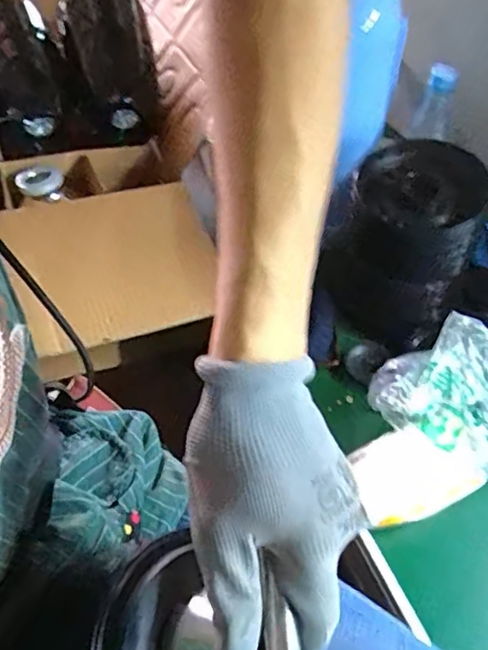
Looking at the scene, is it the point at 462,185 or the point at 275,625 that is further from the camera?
the point at 462,185

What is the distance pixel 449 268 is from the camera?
2.057ft

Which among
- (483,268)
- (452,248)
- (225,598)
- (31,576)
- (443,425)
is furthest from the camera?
(483,268)

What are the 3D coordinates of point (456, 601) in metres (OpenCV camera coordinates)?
(0.193, 0.251, 0.496)

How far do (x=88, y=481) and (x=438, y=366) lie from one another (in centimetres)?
30.9

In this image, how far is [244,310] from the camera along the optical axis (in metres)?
0.26

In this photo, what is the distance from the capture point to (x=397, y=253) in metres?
0.63

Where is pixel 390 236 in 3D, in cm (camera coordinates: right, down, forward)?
(15.7, -9.4, 62.6)

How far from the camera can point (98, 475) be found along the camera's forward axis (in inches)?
17.32

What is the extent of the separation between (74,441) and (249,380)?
9.93 inches

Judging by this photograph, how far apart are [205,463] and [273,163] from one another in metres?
0.14

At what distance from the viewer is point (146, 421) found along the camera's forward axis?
1.633 feet

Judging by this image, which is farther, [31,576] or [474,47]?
[474,47]

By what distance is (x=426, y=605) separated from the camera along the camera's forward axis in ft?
1.64

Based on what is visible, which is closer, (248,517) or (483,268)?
(248,517)

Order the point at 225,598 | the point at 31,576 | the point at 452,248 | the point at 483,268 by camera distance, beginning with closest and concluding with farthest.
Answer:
1. the point at 225,598
2. the point at 31,576
3. the point at 452,248
4. the point at 483,268

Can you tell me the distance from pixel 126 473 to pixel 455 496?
0.29m

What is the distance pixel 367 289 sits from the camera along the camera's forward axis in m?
0.68

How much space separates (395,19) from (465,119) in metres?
0.35

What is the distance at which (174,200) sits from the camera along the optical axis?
77.5 centimetres

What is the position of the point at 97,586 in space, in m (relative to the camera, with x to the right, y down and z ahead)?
(-0.096, 0.172, 0.374)

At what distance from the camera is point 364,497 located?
51.2 centimetres

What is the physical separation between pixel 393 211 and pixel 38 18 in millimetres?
586
